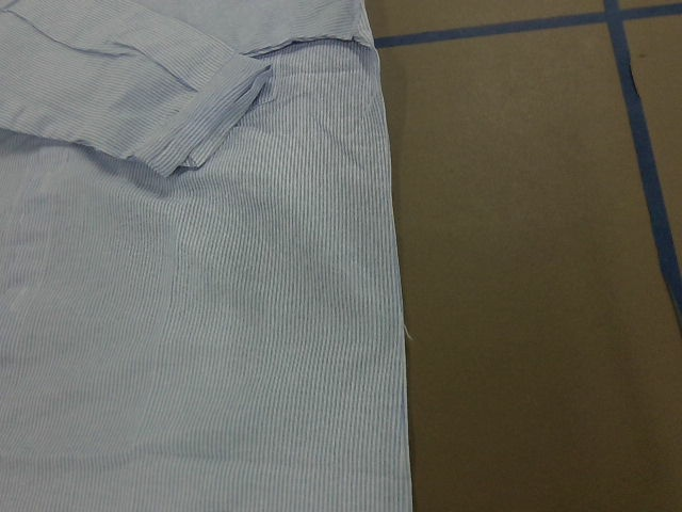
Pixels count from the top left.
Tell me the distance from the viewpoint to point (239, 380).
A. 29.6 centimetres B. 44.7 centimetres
A
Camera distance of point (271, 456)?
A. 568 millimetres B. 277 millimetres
B
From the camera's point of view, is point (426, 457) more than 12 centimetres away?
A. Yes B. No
A
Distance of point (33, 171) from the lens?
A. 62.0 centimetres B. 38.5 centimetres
B
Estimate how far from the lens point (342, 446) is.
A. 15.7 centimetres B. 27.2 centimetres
B
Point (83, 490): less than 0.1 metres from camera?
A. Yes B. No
B
